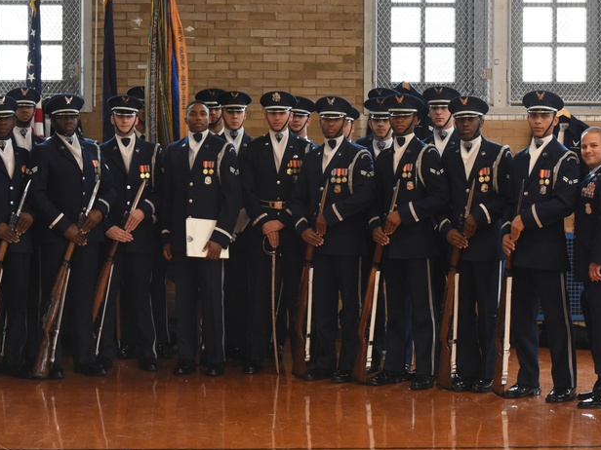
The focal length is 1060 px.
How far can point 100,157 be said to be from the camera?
649cm

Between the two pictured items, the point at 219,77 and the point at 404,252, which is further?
the point at 219,77

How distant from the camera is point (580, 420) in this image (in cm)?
550

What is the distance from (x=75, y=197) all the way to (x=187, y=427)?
186 cm

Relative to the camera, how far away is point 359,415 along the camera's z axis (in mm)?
5527

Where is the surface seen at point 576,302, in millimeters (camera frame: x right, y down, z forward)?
(2243, 632, 8848)

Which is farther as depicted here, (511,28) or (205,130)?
(511,28)

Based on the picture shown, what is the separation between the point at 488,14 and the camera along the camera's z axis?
9.13m

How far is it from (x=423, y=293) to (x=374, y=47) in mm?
3334

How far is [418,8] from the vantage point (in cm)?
917

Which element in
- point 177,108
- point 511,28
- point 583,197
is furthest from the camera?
point 511,28

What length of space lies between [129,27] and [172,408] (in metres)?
4.11

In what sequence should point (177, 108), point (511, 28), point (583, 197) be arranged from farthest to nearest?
1. point (511, 28)
2. point (177, 108)
3. point (583, 197)

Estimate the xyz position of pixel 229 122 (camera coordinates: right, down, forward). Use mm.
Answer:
(-466, -678, 6985)

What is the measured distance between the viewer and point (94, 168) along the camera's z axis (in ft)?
21.1

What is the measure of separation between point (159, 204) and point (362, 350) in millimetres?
1587

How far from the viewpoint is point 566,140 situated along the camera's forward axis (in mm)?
8414

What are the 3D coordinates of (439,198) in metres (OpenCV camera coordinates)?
(0.80, -0.16, 6.19)

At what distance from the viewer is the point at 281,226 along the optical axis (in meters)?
6.53

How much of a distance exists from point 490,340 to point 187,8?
4.06 m

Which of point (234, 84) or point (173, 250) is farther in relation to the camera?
point (234, 84)

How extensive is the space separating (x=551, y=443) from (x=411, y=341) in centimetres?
188

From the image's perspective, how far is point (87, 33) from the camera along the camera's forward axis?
28.7 feet
